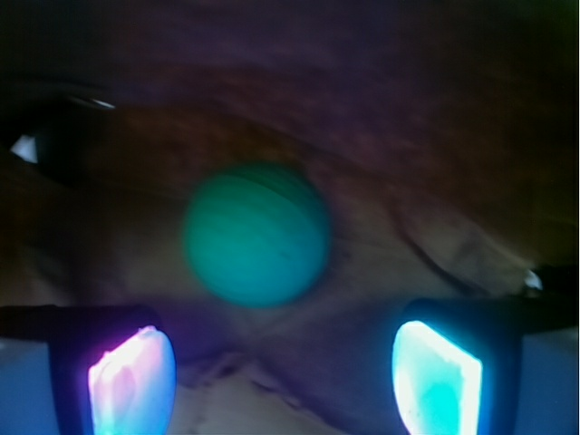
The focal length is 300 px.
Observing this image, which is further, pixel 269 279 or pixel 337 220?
pixel 337 220

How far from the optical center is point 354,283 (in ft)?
0.319

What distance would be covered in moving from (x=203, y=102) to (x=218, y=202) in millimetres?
34

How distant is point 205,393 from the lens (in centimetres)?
8.5

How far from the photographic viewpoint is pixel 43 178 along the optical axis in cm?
9.8

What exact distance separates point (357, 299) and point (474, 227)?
41 millimetres

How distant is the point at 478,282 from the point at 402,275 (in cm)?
2.2

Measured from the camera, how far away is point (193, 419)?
83 mm

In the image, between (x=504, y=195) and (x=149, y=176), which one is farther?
(x=149, y=176)

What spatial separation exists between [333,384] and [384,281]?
0.036 m

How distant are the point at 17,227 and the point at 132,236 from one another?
0.135 feet

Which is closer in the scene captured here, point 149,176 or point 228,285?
point 228,285

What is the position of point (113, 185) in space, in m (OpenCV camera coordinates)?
(-0.057, -0.013, 0.103)

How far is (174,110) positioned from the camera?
0.092 m

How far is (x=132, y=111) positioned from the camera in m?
0.093

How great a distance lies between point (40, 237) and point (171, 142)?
5.5cm

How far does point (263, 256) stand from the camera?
0.074 m

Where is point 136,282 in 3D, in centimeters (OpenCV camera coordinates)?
(-4.4, 1.9, 9.4)

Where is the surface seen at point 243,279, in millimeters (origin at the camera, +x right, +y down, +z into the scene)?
(-8, 15, 76)

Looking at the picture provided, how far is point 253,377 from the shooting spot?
87mm

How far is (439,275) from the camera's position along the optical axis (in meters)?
0.098
